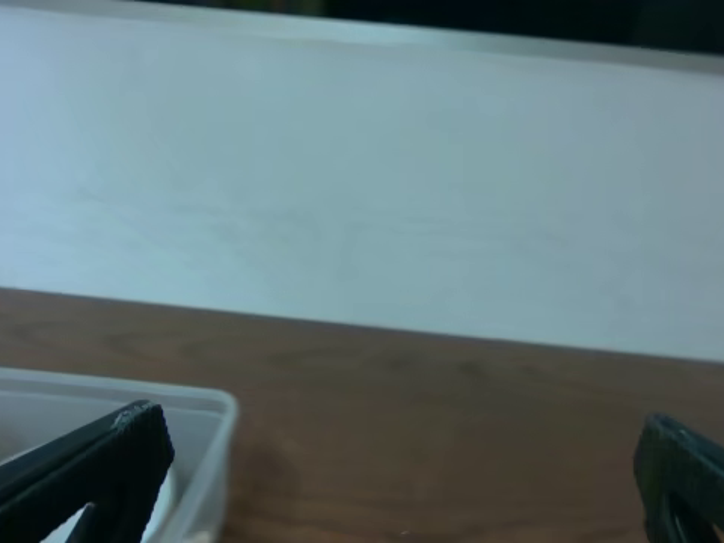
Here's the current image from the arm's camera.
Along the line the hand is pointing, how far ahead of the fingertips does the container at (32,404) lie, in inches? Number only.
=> 7.3
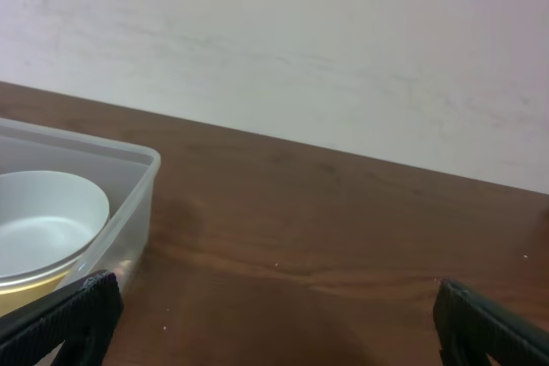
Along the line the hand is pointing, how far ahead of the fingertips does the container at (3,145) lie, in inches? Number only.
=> 7.9
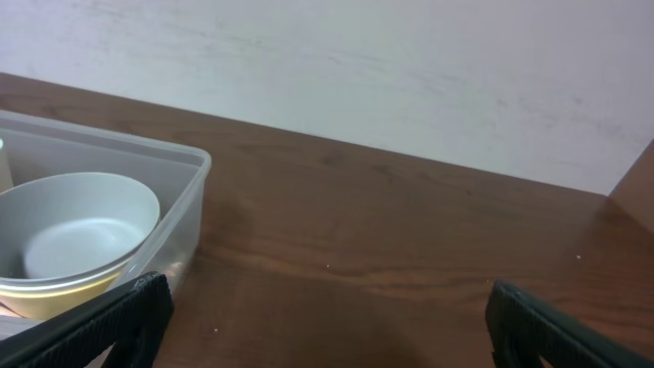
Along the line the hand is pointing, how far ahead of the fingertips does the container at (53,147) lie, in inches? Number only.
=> 7.8
